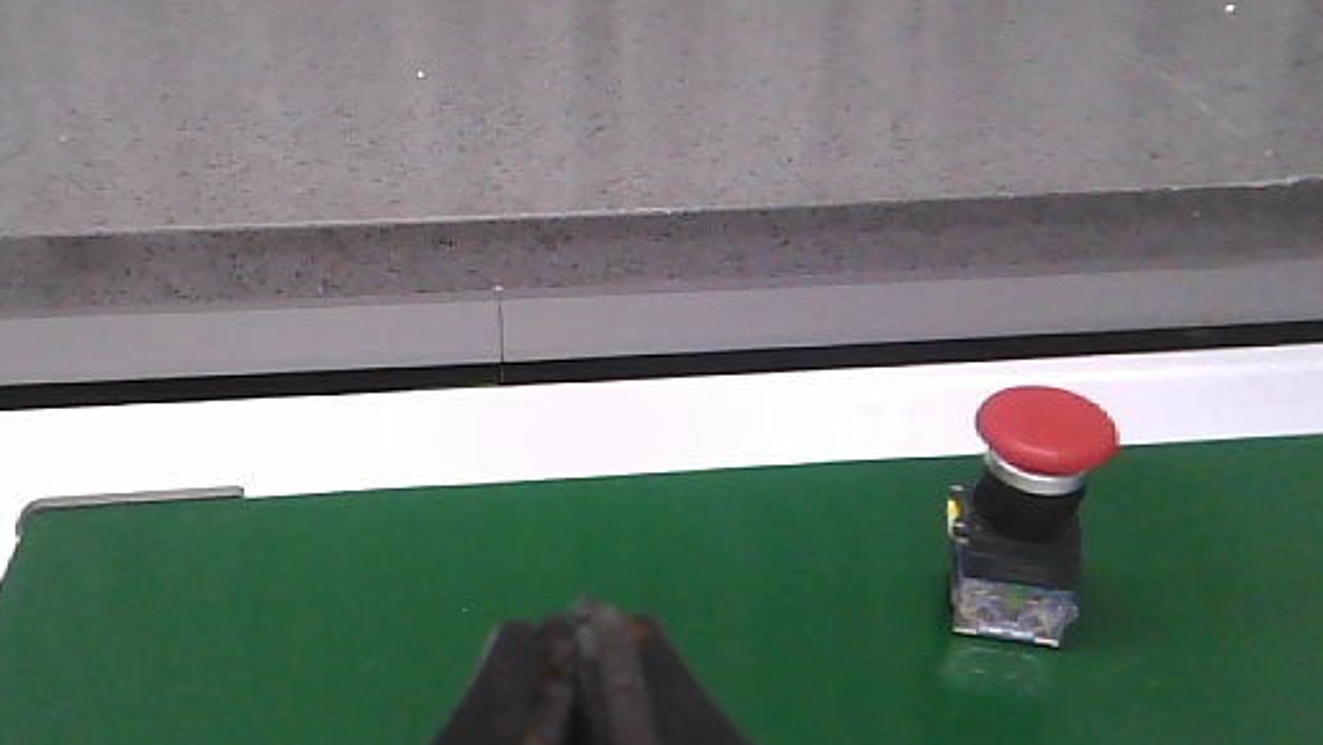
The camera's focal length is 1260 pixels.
Would a 6.9 cm slot accommodate the red button at (x=1041, y=430) widthwise?
A. Yes
B. No
-> A
Camera distance of the red button at (x=1041, y=430)?
A. 37.2 cm
B. 57.3 cm
-> A
